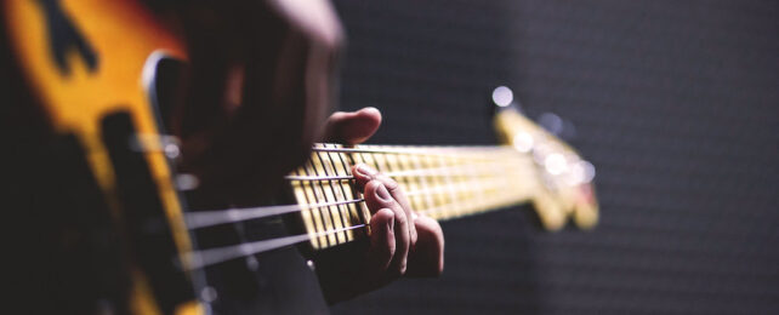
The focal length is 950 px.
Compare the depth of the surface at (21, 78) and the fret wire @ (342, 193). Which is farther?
fret wire @ (342, 193)
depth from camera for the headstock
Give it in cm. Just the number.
89
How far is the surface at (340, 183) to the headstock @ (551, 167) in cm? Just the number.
45
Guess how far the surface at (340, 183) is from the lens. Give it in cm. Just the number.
48
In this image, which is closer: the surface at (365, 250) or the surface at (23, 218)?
surface at (23, 218)
